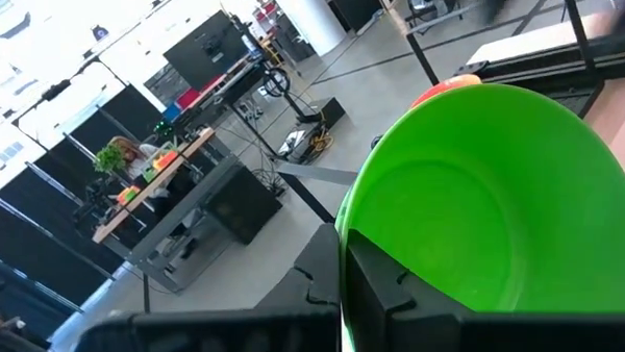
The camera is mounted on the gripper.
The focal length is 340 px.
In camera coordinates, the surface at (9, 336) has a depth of 2.78 metres.
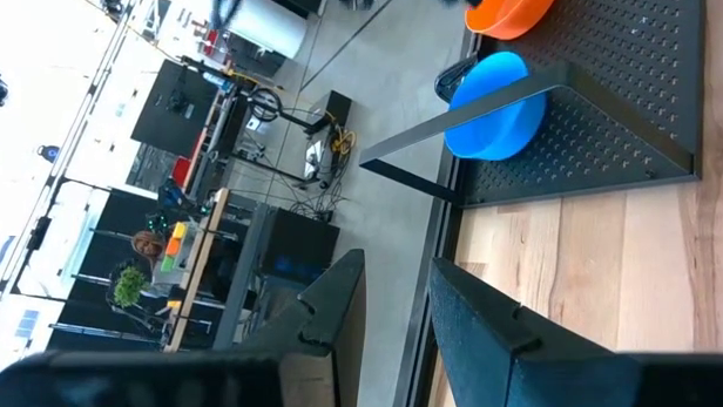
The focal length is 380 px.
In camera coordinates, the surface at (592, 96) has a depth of 0.21 metres.
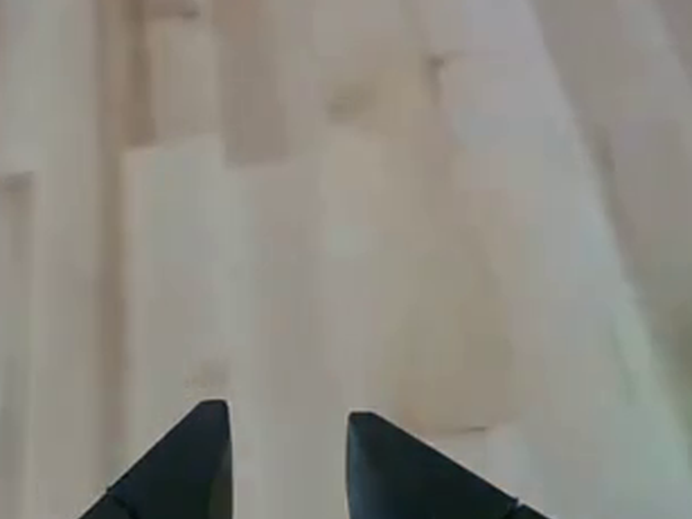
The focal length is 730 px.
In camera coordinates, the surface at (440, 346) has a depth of 0.26 metres.
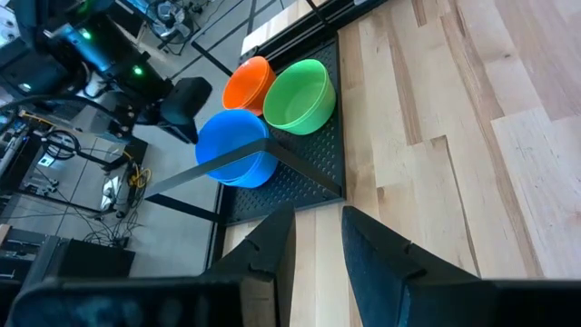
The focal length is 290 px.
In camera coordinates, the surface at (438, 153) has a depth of 0.33 metres.
